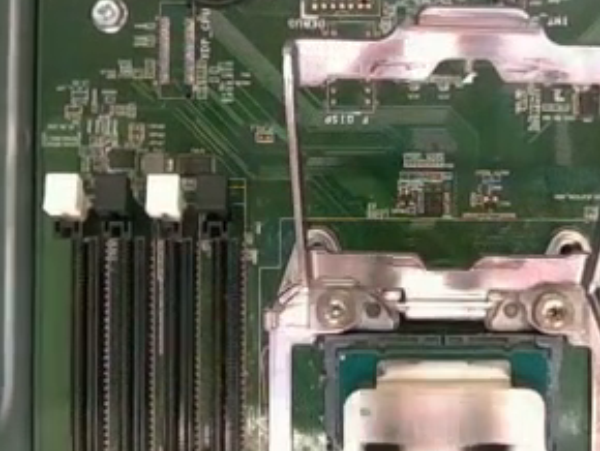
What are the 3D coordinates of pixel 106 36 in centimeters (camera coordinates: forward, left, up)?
(18.5, 4.3, 4.2)

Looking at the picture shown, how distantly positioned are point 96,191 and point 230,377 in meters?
0.050

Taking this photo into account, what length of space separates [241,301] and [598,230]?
0.260 feet

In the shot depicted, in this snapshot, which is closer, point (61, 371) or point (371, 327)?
point (371, 327)

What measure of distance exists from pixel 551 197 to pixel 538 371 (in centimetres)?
3.8

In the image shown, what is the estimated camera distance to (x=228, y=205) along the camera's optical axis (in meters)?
0.170

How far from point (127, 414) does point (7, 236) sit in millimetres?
46

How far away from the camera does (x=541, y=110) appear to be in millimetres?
176

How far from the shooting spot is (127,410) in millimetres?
187

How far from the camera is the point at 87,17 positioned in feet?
0.609

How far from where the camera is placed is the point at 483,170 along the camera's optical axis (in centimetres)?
17.8

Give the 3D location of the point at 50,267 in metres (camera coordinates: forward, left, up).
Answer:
(0.186, 0.054, -0.009)

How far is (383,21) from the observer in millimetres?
179

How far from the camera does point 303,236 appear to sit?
175 millimetres

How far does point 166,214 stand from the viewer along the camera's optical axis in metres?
0.170

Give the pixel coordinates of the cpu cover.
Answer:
(470, 56)
